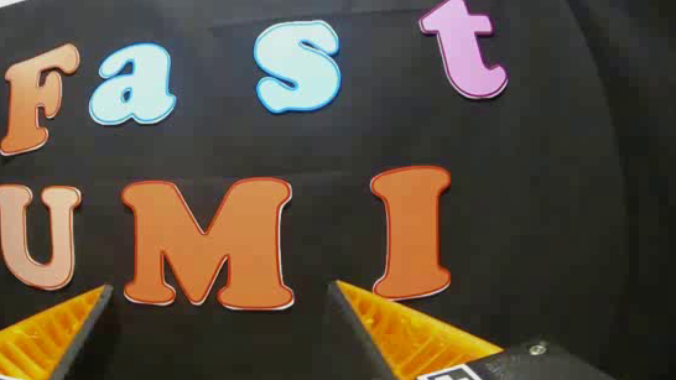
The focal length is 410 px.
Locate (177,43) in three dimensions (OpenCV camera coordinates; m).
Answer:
(-0.386, -0.412, 0.881)

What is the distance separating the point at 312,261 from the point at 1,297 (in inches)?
32.66

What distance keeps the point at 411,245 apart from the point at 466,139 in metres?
0.28

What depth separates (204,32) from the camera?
2.908 ft

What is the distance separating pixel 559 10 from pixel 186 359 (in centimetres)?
136.3

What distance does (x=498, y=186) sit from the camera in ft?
2.75

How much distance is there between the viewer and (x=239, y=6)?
2.968ft

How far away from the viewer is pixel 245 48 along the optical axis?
876 mm

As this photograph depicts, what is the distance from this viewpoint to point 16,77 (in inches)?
34.19

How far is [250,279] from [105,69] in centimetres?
69.9

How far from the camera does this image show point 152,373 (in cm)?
75.9

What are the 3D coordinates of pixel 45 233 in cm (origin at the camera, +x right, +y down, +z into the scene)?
(-69.7, 15.5, 80.8)

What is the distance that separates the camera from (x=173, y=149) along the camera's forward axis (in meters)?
0.84

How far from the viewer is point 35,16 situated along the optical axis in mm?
914

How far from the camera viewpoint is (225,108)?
853mm

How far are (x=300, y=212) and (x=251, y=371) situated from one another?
405 mm

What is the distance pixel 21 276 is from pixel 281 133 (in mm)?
786

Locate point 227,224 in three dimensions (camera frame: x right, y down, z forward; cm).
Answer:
(-22.3, 8.5, 81.1)
